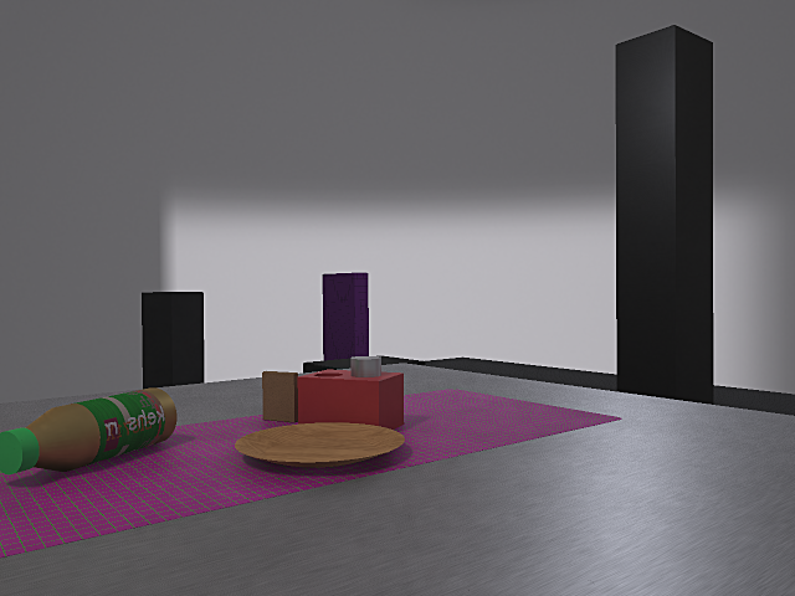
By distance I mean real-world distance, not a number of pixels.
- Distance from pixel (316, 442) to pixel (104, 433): 16.8 centimetres
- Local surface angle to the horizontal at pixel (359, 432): 22°
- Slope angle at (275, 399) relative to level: 90°
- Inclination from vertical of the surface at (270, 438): 68°
